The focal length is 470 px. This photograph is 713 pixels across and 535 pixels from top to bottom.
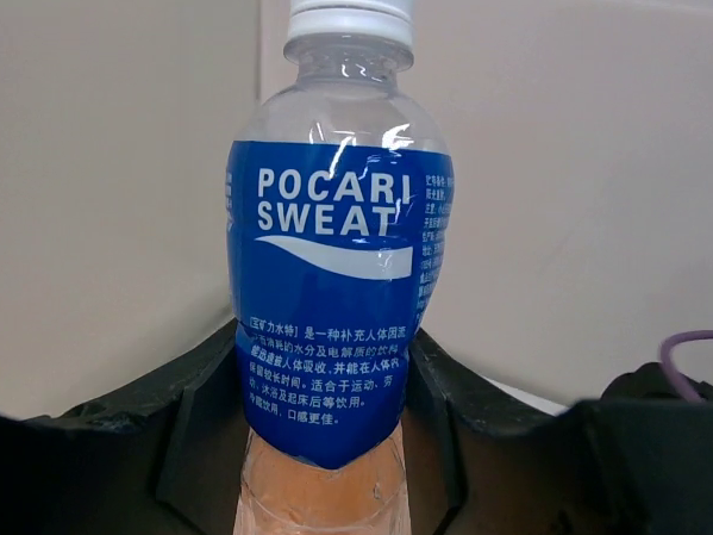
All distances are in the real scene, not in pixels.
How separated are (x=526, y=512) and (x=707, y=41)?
607 millimetres

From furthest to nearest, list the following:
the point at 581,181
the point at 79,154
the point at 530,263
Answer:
the point at 530,263, the point at 581,181, the point at 79,154

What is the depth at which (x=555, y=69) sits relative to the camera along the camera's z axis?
553mm

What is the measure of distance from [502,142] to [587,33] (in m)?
0.147

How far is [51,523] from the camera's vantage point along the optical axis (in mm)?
50

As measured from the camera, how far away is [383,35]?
0.104m

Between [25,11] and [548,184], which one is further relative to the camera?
[548,184]

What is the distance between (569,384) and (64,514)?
2.566 ft

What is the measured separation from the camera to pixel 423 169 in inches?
3.94

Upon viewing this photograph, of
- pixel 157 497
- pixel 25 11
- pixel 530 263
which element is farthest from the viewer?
pixel 530 263

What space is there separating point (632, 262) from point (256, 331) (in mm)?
636

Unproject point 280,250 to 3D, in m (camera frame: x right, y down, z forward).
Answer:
(-0.016, -0.004, 0.099)

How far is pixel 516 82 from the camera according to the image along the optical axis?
578 millimetres

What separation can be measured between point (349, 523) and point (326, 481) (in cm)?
1.8

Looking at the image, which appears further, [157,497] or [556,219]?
[556,219]

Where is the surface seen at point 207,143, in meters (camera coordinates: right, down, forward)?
(-0.206, -0.171, 0.644)

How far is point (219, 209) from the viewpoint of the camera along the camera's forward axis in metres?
0.722

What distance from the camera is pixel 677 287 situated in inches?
23.87

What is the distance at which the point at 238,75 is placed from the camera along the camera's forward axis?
66.1cm

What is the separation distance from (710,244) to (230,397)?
65.1 centimetres

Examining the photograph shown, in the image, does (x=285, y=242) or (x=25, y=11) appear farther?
(x=25, y=11)

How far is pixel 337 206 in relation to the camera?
0.314 ft

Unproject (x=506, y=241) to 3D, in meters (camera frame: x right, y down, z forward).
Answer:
(0.213, -0.037, 0.670)
